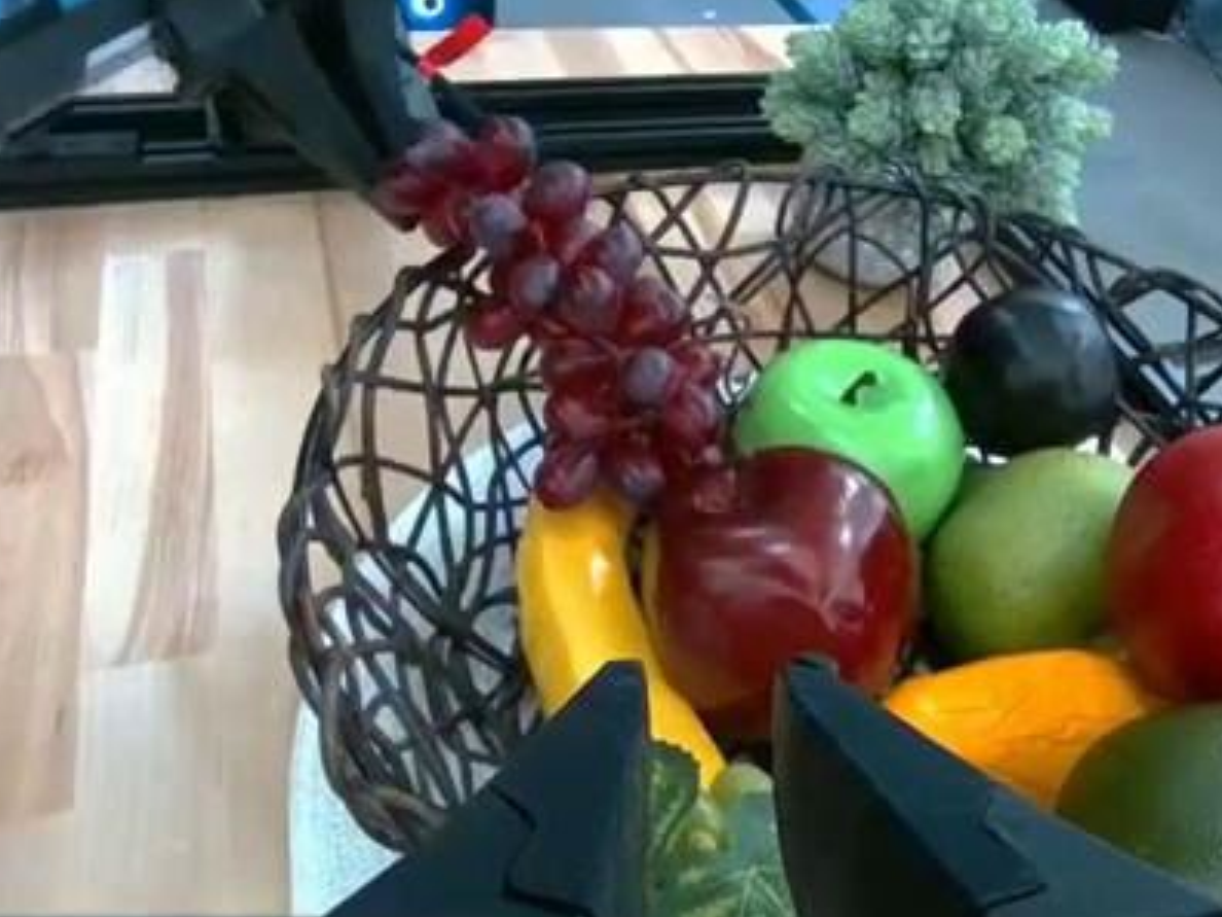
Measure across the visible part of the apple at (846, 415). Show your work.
True size ≈ 7.0 cm
Endpoints: (762, 374), (958, 471)
Size in pixels = √((958 - 762)² + (471 - 374)²) = 219 px
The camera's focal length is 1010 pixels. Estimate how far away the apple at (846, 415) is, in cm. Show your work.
Depth = focal length × true size / size in pixels = 1010 × 7.0 / 219 = 32.3 cm
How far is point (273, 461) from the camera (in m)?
0.390
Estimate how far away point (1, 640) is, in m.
0.325
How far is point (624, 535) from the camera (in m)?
0.301
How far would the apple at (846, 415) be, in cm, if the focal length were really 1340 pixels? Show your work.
Depth = focal length × true size / size in pixels = 1340 × 7.0 / 219 = 42.8 cm
